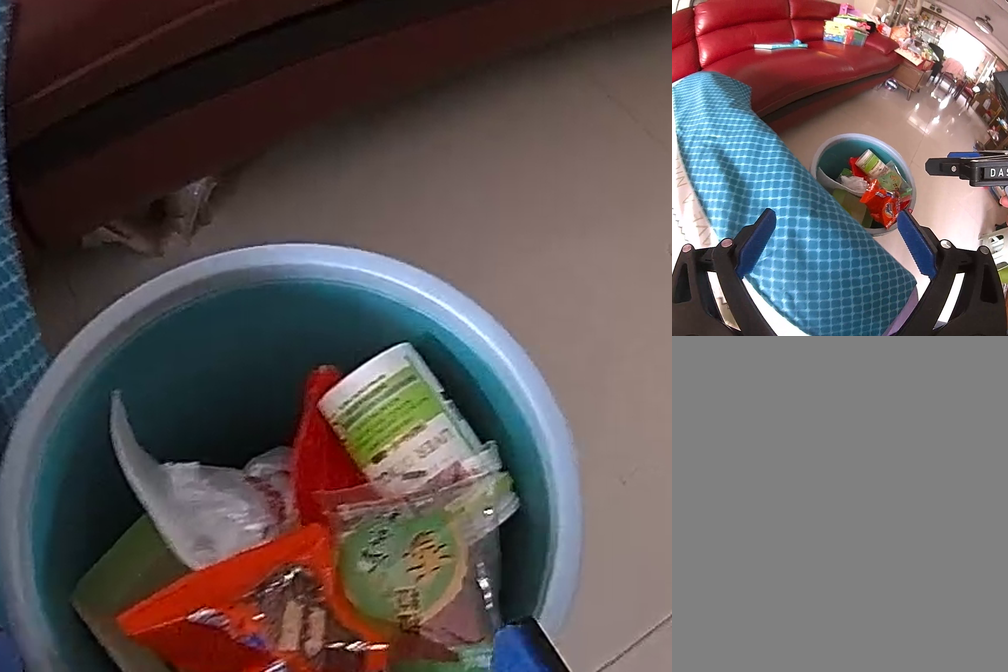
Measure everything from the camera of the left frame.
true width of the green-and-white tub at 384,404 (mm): 48
